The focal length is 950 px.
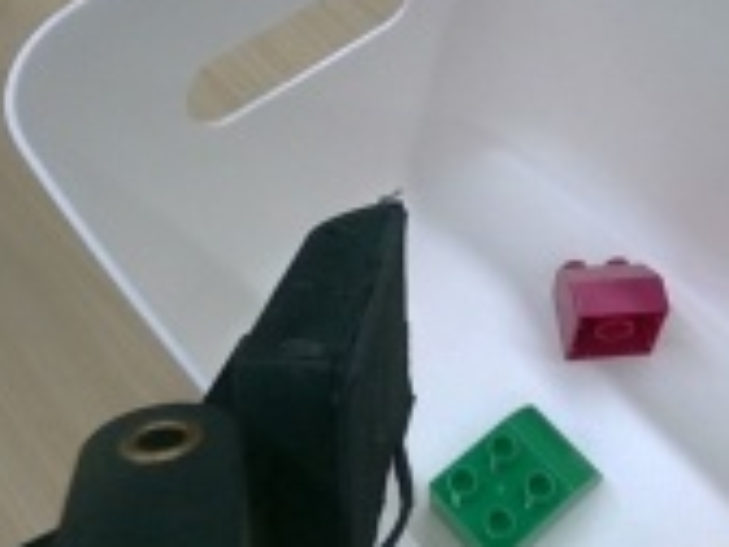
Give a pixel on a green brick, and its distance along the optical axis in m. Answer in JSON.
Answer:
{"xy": [514, 488], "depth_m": 0.288}

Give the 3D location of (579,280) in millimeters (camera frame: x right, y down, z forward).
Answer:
(73, 2, 311)

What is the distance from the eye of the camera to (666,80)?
0.293m

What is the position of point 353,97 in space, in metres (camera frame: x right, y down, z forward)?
(-0.003, -0.059, 0.318)

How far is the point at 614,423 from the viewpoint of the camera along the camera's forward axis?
0.313 meters

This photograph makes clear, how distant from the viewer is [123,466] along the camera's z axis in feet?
0.221

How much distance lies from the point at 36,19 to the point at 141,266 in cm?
22.0

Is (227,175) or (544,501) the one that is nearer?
(544,501)

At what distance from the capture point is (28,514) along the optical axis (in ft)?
1.062

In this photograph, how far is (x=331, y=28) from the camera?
431 mm

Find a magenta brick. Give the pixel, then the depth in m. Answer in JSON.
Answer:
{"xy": [609, 306], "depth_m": 0.302}

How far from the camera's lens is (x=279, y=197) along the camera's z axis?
0.325m

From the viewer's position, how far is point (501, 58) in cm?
33.4

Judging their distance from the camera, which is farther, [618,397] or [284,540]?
[618,397]

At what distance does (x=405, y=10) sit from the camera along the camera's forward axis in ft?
1.004

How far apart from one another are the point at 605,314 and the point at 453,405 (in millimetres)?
61

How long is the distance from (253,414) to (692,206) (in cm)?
27.7

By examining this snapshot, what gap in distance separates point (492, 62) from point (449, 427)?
0.130 m

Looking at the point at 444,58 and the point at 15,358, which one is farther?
the point at 15,358
